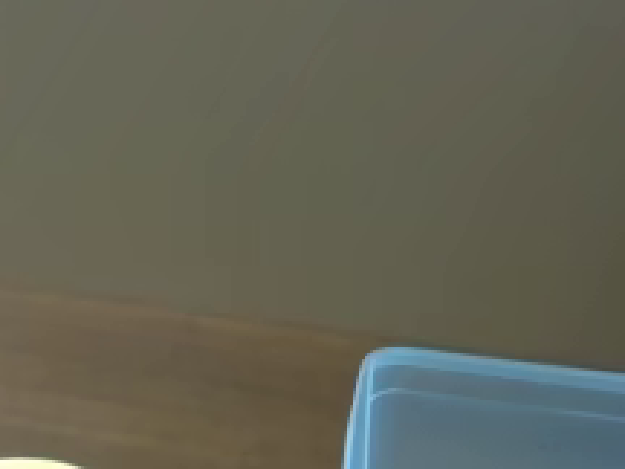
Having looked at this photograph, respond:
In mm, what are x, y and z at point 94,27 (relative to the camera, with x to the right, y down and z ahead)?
(-137, -129, 584)

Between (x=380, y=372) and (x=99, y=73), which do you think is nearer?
(x=380, y=372)

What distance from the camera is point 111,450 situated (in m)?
0.469

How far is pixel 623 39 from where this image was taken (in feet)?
1.850

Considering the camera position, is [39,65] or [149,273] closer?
[39,65]

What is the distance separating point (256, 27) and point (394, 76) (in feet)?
0.287

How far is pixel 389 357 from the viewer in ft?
1.213

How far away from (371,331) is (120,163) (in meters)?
0.200

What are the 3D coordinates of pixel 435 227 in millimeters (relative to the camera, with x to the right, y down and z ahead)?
(74, -3, 609)

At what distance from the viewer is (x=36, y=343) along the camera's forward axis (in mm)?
572

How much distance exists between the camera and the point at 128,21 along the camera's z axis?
1.906 ft

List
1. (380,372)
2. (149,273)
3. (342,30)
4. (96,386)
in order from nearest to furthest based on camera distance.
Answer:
(380,372), (96,386), (342,30), (149,273)

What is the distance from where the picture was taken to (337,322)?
63.6 centimetres

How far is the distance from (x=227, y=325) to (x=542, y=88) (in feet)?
0.790

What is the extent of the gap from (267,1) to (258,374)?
22.2 cm

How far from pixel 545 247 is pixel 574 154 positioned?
0.059m

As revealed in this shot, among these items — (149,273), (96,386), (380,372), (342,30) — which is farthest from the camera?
(149,273)

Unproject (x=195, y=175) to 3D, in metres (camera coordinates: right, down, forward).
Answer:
(-0.077, -0.038, 0.610)

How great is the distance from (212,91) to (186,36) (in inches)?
1.45

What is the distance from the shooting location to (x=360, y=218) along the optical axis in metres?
0.611

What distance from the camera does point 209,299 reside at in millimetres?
638

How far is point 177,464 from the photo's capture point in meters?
0.466
